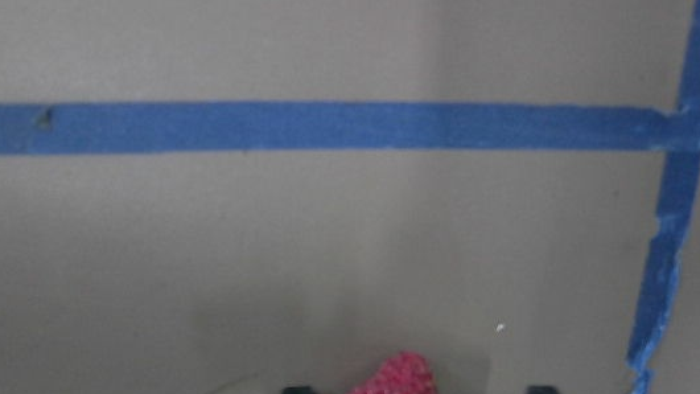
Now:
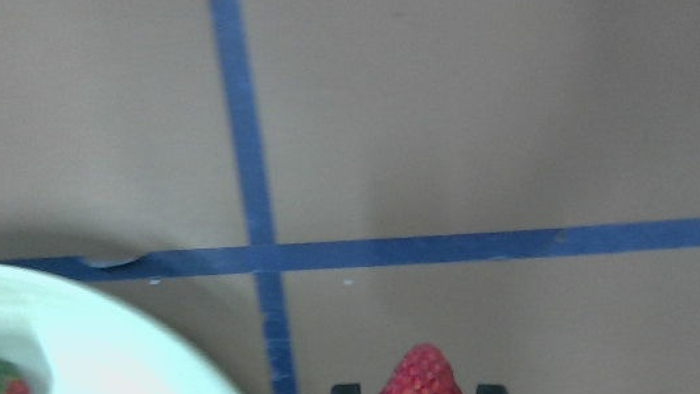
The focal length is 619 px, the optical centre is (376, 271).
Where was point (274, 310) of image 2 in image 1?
out of view
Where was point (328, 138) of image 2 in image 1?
out of view
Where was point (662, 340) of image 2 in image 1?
[245, 300]
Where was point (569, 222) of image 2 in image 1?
[61, 97]
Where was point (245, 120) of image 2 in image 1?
out of view
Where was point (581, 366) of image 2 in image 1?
[123, 341]
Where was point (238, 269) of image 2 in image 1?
out of view
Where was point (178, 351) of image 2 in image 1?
out of view
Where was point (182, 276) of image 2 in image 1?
out of view
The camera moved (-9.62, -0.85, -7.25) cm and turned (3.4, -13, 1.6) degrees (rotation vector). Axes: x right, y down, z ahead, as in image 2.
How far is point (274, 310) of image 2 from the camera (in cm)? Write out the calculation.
Same point in image 1: out of view, so can't triangulate
Estimated depth: about 21.6 cm
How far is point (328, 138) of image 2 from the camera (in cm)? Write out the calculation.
Same point in image 1: out of view, so can't triangulate
Estimated depth: about 19.8 cm
